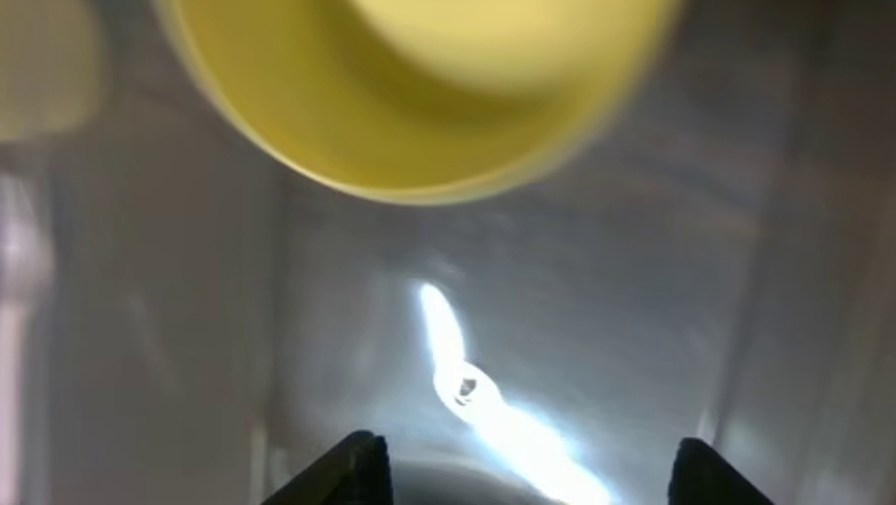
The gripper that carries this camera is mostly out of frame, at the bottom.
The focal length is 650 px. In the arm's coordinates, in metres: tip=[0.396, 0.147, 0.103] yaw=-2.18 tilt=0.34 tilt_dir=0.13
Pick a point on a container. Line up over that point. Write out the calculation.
Container: at (702, 291)
Where the gripper would land: (606, 302)
Error right in the picture ≈ 0.028 m
Error up in the picture ≈ 0.005 m
Picture right, in the arm's axes = (cos(yaw), sin(yaw)) = (cos(-2.18), sin(-2.18)) = (-0.572, -0.820)
Picture up, in the arm's axes = (-sin(yaw), cos(yaw)) = (0.820, -0.572)
Move = error right × picture right + error up × picture up = 0.028 × (-0.572, -0.820) + 0.005 × (0.820, -0.572) = (-0.012, -0.026) m
New position = tip + move = (0.396, 0.147) + (-0.012, -0.026) = (0.384, 0.121) m
Distance to move = √((-0.012)² + (-0.026)²) = 0.029 m
Lined up before moving (within 0.02 m)? 0.029 ≥ 0.02, so no
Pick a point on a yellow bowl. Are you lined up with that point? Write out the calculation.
Yellow bowl: at (287, 92)
Where the gripper would land: (606, 302)
Error right in the picture ≈ -0.072 m
Error up in the picture ≈ 0.061 m
Picture right, in the arm's axes = (cos(yaw), sin(yaw)) = (cos(-2.18), sin(-2.18)) = (-0.572, -0.820)
Picture up, in the arm's axes = (-sin(yaw), cos(yaw)) = (0.820, -0.572)
Move = error right × picture right + error up × picture up = -0.072 × (-0.572, -0.820) + 0.061 × (0.820, -0.572) = (0.091, 0.024) m
New position = tip + move = (0.396, 0.147) + (0.091, 0.024) = (0.487, 0.171) m
Distance to move = √(0.091² + 0.024²) = 0.094 m
Lined up (within 0.02 m)? 0.094 ≥ 0.02, so no
